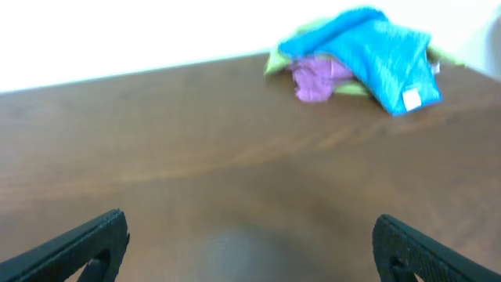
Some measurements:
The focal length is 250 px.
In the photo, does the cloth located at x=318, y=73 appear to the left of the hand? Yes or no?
no
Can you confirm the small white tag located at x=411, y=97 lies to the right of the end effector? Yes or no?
yes
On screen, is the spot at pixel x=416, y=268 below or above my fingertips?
below
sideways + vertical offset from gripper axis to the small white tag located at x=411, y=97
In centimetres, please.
25.1 right / 3.1 down
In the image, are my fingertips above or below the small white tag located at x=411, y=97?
below
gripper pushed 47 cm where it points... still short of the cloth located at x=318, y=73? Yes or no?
no
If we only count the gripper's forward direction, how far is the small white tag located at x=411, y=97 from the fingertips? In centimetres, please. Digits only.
31.3
